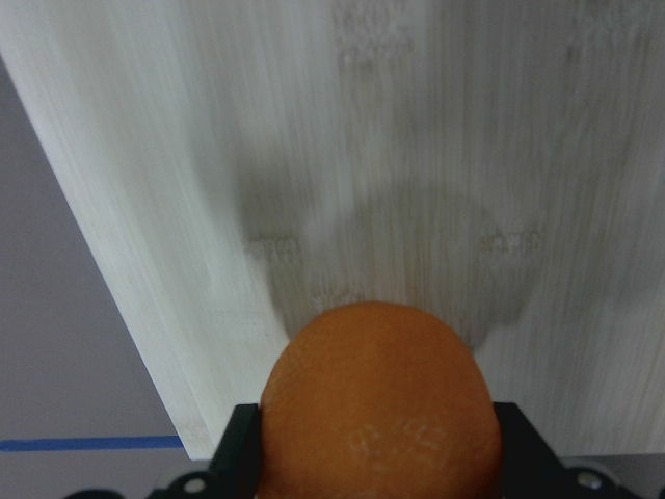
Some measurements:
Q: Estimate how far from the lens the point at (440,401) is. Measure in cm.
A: 12.4 centimetres
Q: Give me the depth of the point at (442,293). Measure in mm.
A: 160 millimetres
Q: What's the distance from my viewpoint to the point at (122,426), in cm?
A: 23.1 centimetres
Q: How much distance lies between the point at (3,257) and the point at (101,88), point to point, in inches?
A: 3.4 inches
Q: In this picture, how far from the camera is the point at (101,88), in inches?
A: 5.1 inches
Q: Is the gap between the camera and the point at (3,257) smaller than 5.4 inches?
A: No
